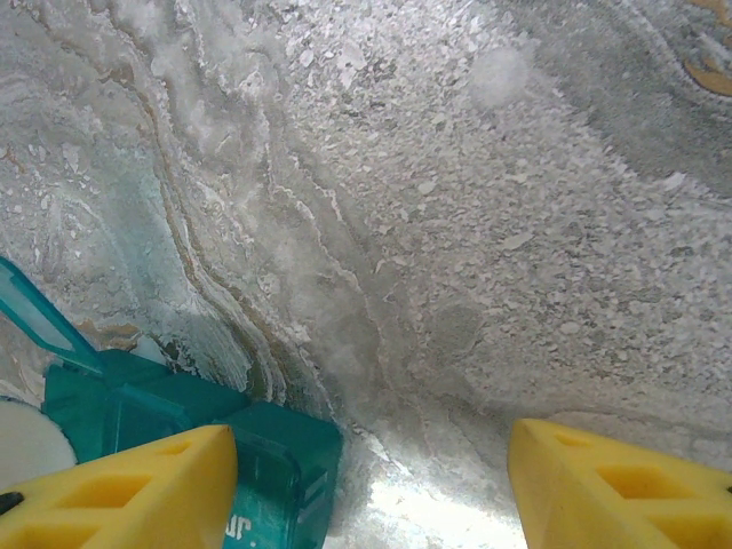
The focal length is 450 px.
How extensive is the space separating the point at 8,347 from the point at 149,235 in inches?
3.39

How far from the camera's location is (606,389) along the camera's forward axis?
0.09m

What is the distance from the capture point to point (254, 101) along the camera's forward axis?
118 mm

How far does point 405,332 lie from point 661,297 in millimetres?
52

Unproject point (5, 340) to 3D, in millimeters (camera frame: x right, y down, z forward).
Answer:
(-138, 25, 168)

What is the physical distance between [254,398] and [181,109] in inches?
3.35

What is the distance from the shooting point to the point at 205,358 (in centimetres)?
12.9

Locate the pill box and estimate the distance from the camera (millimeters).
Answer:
[172, 423], 105 millimeters

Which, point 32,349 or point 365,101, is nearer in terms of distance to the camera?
point 365,101

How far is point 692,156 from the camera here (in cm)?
8.0

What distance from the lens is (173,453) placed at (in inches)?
3.11

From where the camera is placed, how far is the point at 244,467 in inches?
3.79

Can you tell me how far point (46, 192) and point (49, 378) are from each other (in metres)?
0.07

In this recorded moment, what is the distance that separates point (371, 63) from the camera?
0.342 feet

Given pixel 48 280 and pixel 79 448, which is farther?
pixel 48 280

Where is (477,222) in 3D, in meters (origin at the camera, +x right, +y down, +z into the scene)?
(0.024, -0.011, 0.096)

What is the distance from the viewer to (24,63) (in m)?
0.16

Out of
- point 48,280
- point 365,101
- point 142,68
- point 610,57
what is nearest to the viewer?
point 610,57
